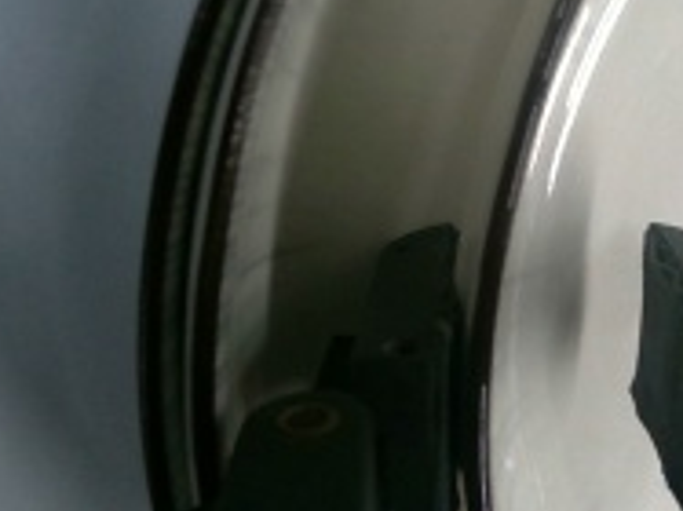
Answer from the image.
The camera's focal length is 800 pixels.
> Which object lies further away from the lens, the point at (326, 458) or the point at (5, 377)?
the point at (5, 377)
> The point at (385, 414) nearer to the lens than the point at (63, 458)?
yes
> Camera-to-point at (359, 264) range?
approx. 3.4 in
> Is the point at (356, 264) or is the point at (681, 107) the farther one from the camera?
the point at (681, 107)
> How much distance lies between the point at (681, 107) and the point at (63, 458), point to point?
approx. 3.8 in
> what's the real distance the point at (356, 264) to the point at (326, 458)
approx. 1.1 in
